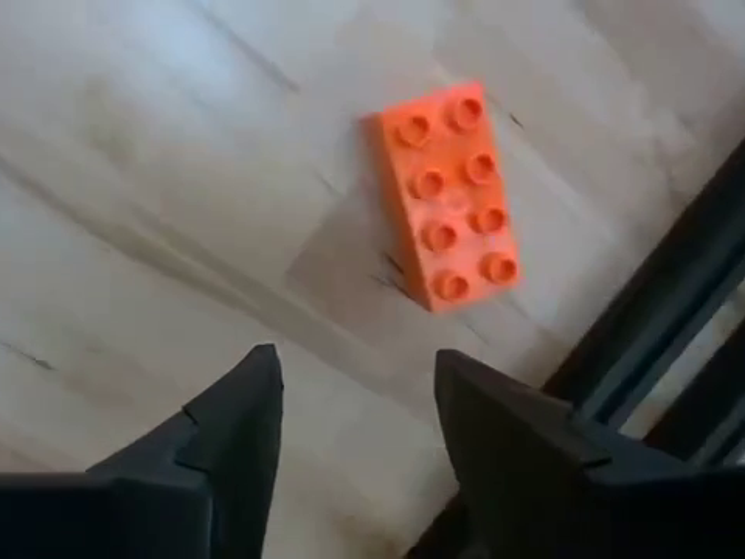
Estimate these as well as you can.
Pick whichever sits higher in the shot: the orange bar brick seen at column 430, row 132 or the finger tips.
The orange bar brick seen at column 430, row 132

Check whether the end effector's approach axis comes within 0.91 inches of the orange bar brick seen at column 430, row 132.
No

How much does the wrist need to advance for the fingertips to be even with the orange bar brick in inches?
2.4 inches

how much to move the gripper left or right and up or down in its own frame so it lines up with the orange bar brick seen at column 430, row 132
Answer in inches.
0.9 inches right; 1.7 inches up

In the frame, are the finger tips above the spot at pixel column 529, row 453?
Yes

